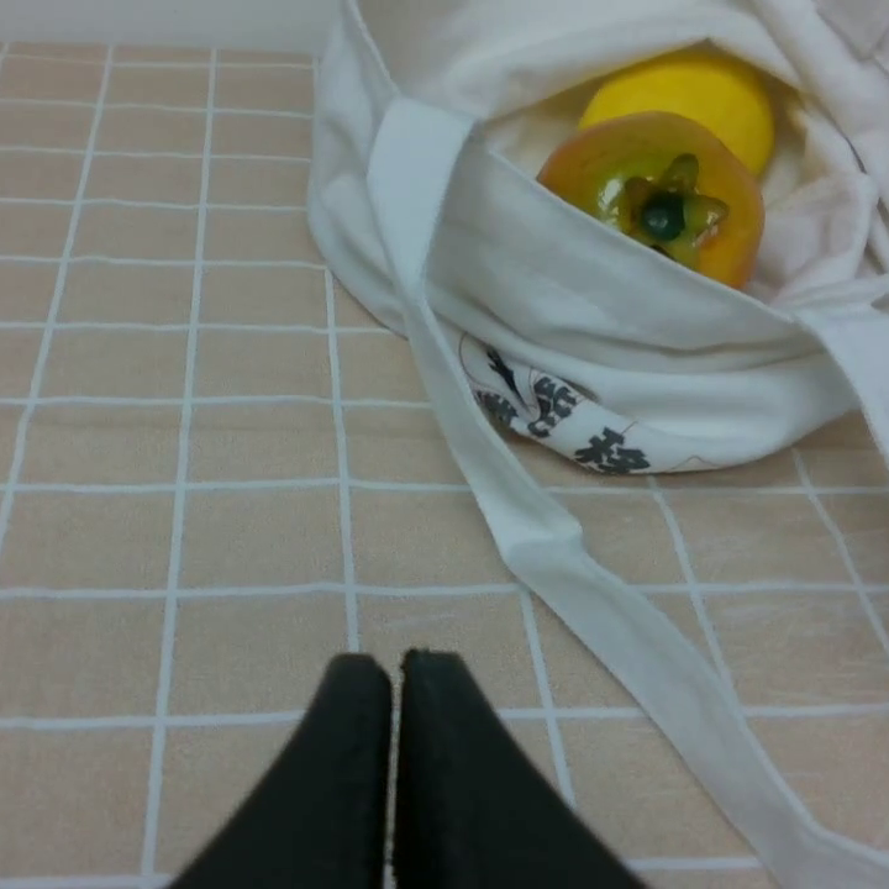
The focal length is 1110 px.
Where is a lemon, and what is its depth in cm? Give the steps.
Location: (697, 82)
Opposite edges: (608, 77), (775, 121)
Size in the image = √((775 − 608)² + (121 − 77)²) = 173 px
Physical size ≈ 6.3 cm
Depth = focal length × physical size ÷ size in the image = 1110 × 6.3 ÷ 173 = 40.4 cm
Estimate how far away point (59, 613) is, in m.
0.29
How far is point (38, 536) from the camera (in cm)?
31.0
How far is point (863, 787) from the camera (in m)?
0.27
